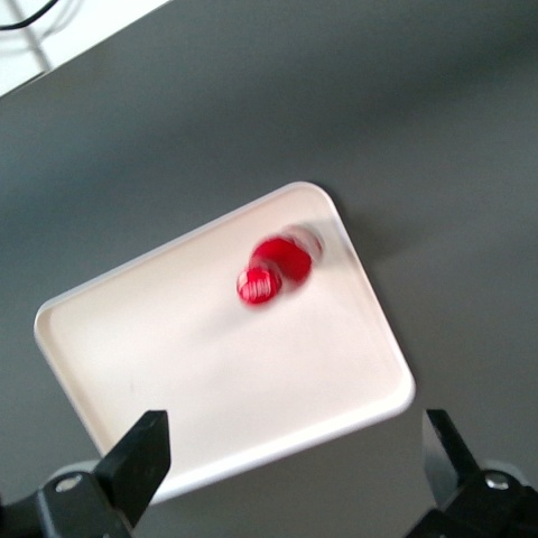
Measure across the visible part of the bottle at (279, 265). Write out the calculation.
Physical size ≈ 5.0 cm
Edge pixels: (264, 238), (291, 288)
Apparent size = √((291 − 264)² + (288 − 238)²) = 57 px
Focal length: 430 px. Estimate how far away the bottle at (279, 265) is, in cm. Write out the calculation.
Distance = focal length × physical size ÷ apparent size = 430 × 5.0 ÷ 57 = 37.7 cm
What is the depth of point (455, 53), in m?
0.424
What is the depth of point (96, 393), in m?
0.519
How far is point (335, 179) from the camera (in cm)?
45.5
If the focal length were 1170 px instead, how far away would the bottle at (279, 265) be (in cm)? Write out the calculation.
Distance = focal length × physical size ÷ apparent size = 1170 × 5.0 ÷ 57 = 102.6 cm
